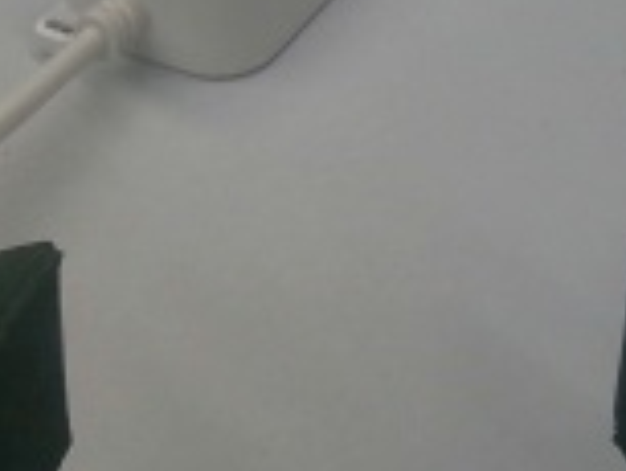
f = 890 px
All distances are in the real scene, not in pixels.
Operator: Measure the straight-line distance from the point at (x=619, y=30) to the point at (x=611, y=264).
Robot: around 86 millimeters
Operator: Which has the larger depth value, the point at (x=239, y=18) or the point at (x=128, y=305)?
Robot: the point at (x=239, y=18)
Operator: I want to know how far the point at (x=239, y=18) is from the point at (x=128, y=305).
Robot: around 84 millimeters
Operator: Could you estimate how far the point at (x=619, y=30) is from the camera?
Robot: around 253 millimeters
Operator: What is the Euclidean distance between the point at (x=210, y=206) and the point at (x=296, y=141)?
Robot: around 30 millimeters
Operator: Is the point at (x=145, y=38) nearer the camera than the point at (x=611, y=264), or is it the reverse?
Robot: the point at (x=611, y=264)
